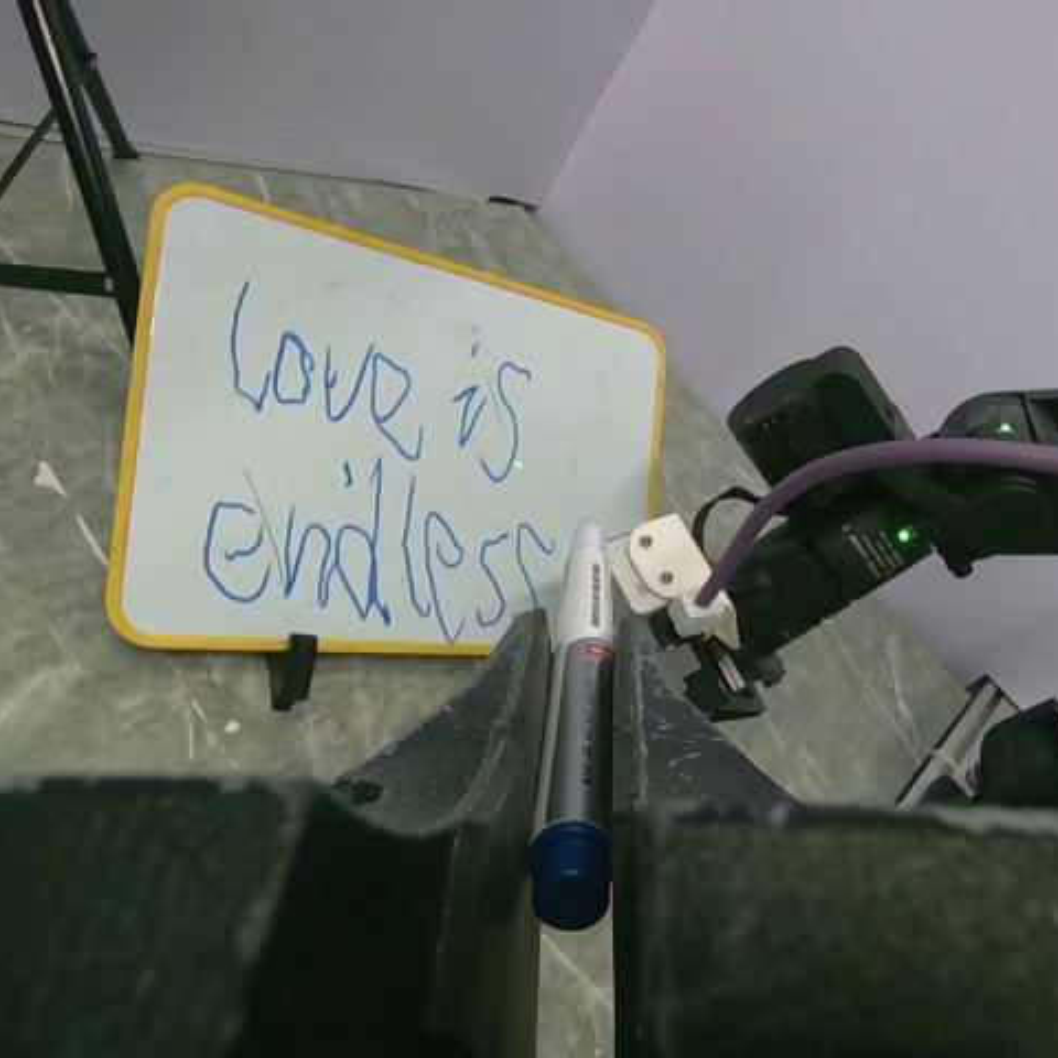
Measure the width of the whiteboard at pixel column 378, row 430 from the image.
Best guess: 290 millimeters.
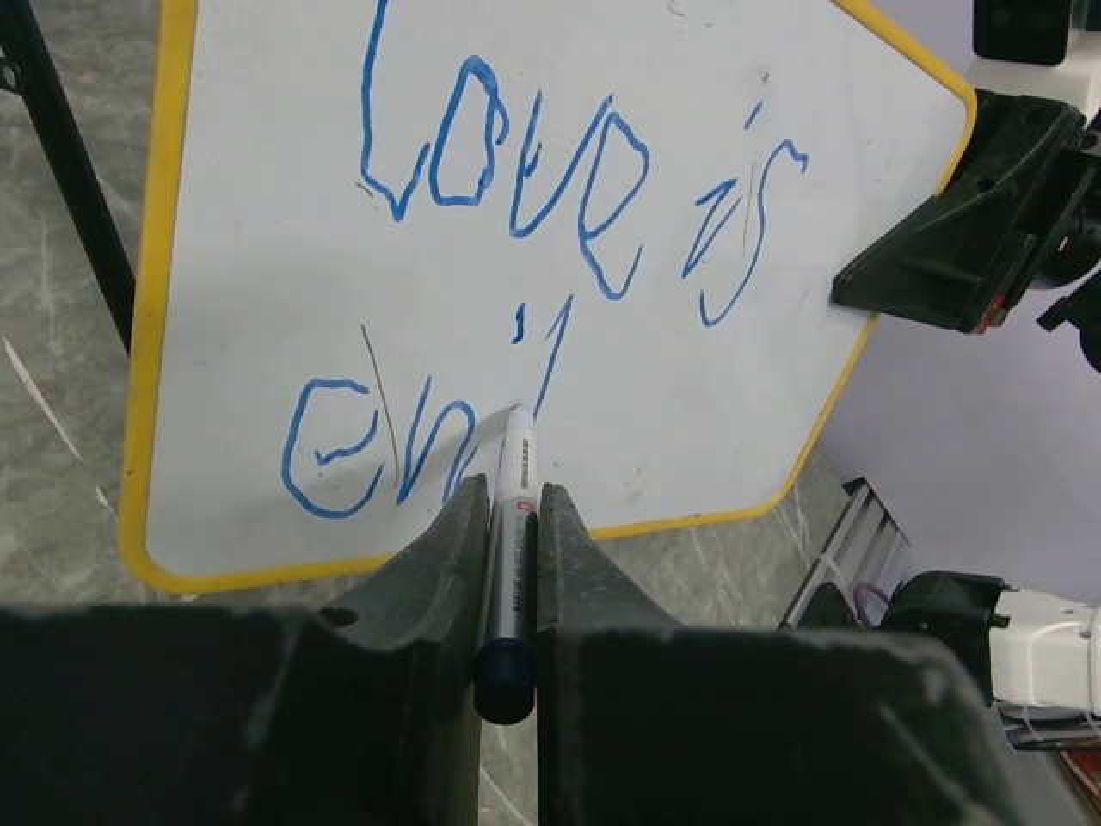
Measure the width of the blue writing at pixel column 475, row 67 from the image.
Best guess: 15 millimeters.
